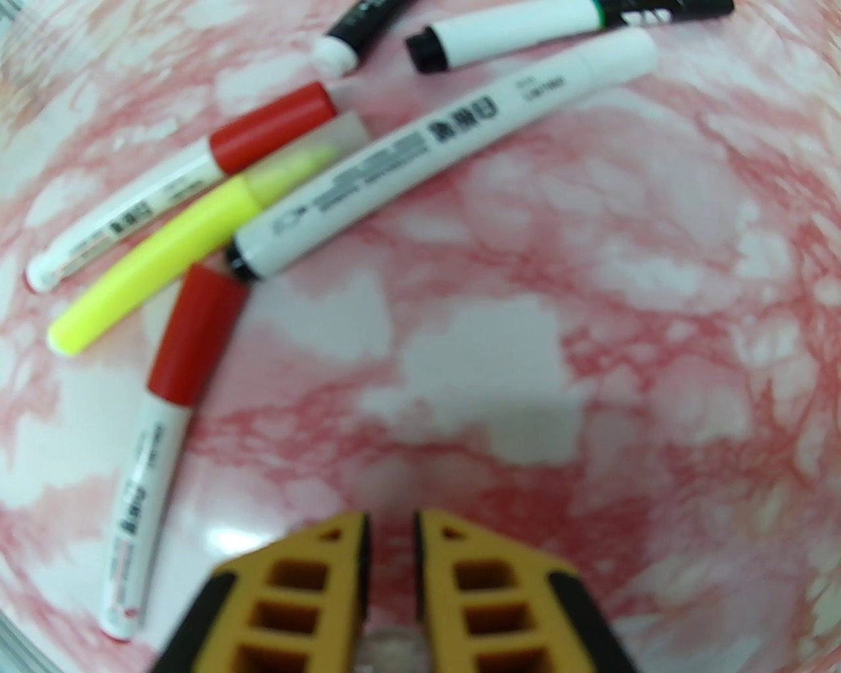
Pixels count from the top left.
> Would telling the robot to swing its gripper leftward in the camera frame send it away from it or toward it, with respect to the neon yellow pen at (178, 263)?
toward it
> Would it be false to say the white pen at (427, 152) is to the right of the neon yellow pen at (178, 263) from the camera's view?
no
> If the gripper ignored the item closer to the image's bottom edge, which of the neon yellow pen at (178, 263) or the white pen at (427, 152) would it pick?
the white pen
